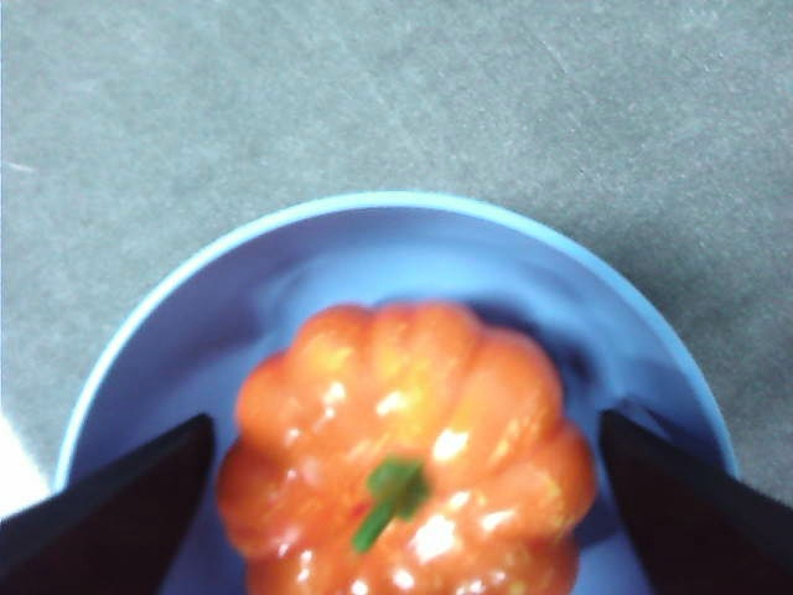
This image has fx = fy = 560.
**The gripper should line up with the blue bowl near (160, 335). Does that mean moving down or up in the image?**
Up

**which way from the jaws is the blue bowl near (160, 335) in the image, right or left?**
Left

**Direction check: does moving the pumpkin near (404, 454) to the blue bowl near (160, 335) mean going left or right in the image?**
Left

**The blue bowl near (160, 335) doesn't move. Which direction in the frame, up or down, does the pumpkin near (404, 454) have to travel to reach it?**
Up

